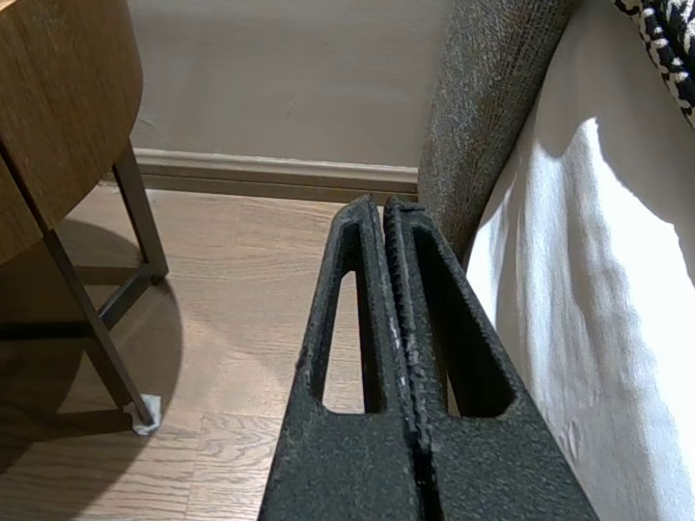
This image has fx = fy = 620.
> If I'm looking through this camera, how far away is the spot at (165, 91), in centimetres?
113.2 centimetres from the camera.
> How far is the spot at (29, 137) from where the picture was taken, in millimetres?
About 436 millimetres.
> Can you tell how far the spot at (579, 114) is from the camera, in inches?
That's 19.8 inches.
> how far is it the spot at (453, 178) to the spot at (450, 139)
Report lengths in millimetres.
66 millimetres
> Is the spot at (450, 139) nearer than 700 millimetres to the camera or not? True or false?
false
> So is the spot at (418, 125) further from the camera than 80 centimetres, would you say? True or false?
true
